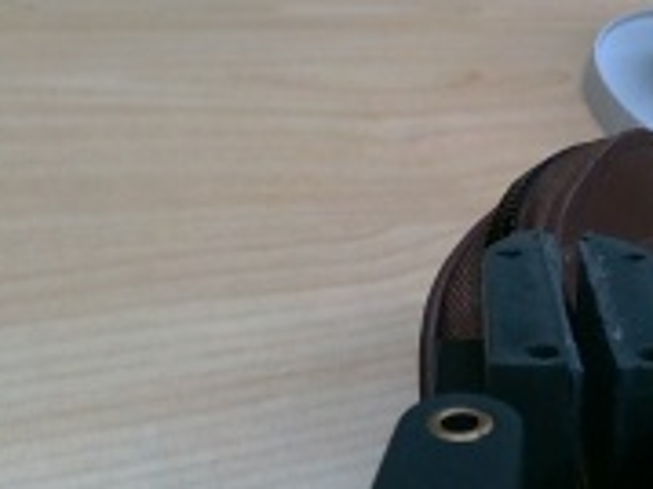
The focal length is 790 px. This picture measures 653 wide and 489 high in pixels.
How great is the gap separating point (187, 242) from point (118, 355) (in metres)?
0.044

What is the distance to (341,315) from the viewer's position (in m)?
0.220

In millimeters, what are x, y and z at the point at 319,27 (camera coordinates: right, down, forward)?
(-2, -93, 348)

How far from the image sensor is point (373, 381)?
20.3cm

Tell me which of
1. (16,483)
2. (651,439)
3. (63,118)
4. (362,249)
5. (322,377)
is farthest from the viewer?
(63,118)

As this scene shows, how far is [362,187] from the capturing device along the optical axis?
0.264m

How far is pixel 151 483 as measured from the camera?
18.0cm

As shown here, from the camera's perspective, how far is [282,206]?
254 mm

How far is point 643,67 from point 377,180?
13.7cm

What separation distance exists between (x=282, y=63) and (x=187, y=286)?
0.128 metres

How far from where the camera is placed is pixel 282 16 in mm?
352

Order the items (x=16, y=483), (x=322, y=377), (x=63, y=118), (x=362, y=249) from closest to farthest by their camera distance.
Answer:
(x=16, y=483), (x=322, y=377), (x=362, y=249), (x=63, y=118)

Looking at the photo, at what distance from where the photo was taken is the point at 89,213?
0.806 ft

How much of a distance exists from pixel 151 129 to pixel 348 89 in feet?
0.249

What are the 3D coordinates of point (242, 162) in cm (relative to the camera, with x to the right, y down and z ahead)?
(-2.6, -2.7, 26.9)

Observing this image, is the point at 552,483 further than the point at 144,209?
No

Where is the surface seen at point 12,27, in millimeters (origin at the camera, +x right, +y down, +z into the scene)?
(-114, -81, 324)

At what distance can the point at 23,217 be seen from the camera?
0.797 feet

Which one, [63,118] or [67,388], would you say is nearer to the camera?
[67,388]

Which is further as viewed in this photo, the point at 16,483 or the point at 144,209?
the point at 144,209

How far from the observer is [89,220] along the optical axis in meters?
0.243

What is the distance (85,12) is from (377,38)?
0.116 m
